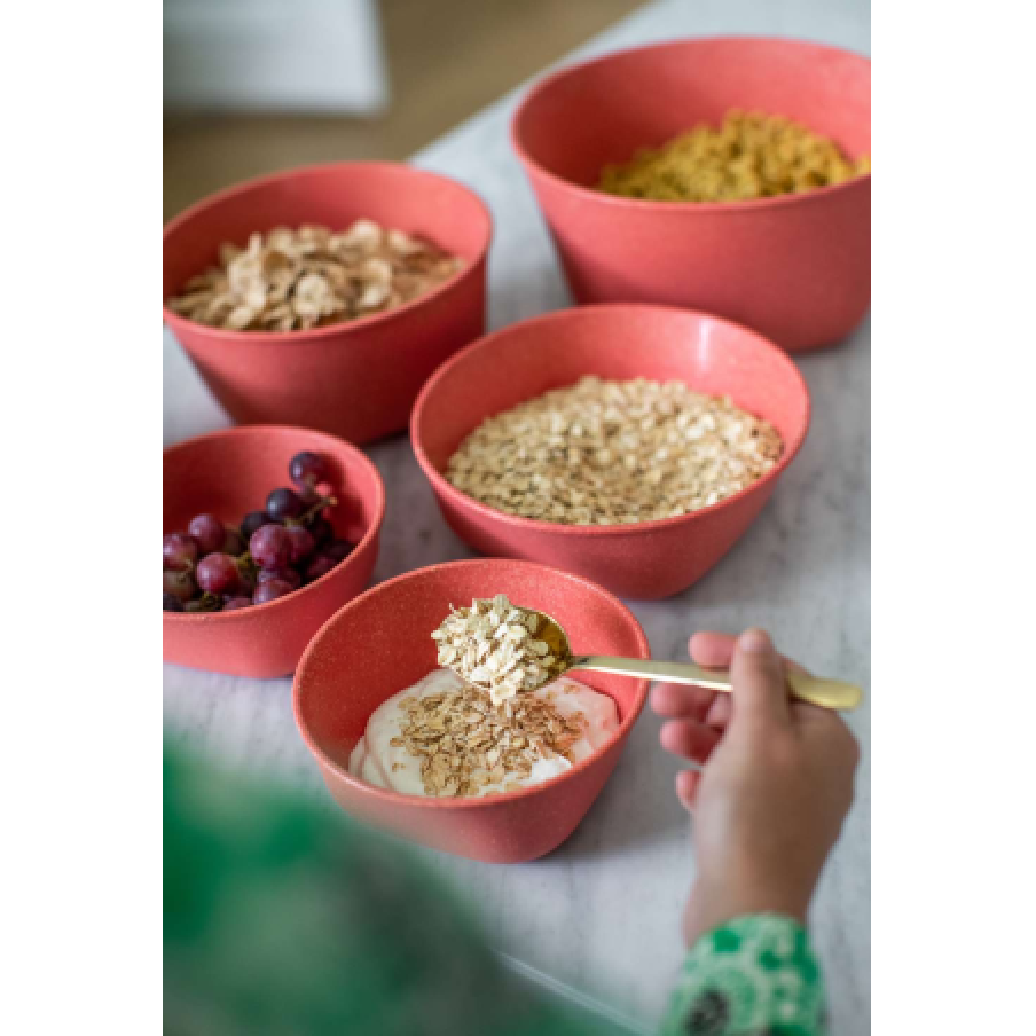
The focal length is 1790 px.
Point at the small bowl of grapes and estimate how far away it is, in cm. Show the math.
Location: (262, 544)
Edges: (200, 668), (319, 432)
Size in pixels = √((319 - 200)² + (668 - 432)²) = 264 px
Actual size ≈ 10.7 cm
Depth = focal length × actual size / size in pixels = 1790 × 10.7 / 264 = 72.5 cm
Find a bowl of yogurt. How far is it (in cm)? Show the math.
Location: (459, 725)
Edges: (294, 707), (638, 716)
Size in pixels = √((638 - 294)² + (716 - 707)²) = 344 px
Actual size ≈ 12.5 cm
Depth = focal length × actual size / size in pixels = 1790 × 12.5 / 344 = 65.0 cm
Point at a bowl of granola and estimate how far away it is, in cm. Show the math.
Location: (613, 441)
Edges: (416, 454), (805, 427)
Size in pixels = √((805 - 416)² + (454 - 427)²) = 390 px
Actual size ≈ 16.8 cm
Depth = focal length × actual size / size in pixels = 1790 × 16.8 / 390 = 77.1 cm
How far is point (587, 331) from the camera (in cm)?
82.2
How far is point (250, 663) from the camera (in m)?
0.704
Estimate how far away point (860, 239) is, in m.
0.821
